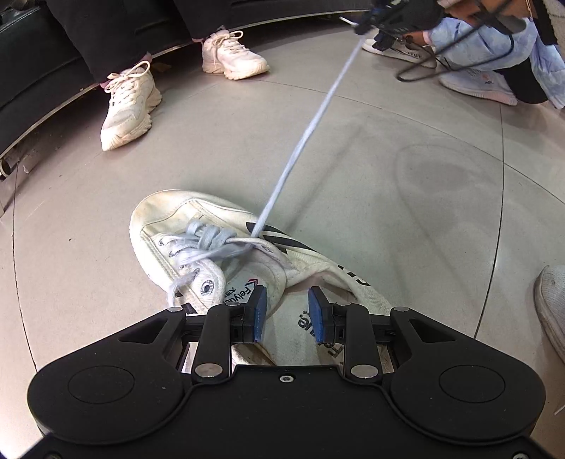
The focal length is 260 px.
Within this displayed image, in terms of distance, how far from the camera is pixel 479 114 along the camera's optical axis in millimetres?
399

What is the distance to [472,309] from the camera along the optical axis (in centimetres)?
17.7

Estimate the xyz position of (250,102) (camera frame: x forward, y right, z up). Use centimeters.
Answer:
(42.9, -6.6, 22.4)

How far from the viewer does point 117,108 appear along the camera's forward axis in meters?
0.36

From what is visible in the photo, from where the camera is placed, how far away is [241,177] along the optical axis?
29.7cm

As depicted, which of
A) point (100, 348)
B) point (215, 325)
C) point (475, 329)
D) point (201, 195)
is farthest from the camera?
point (201, 195)

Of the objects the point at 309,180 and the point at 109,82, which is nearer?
the point at 309,180

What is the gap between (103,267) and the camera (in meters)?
0.23

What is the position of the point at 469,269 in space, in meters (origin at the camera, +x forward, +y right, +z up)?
(0.201, 0.167, -0.037)

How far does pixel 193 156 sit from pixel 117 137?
0.15 m

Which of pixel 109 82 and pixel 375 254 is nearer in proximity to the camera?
pixel 375 254

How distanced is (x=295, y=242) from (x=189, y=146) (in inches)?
10.08

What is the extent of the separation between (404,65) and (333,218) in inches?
24.14

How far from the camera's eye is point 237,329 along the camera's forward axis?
95 mm

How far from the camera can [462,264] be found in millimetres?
205

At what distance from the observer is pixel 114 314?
0.20 meters

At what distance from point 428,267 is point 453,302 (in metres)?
0.04

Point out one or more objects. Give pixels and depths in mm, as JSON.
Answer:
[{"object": "shoe", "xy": [198, 219], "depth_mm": 213}]
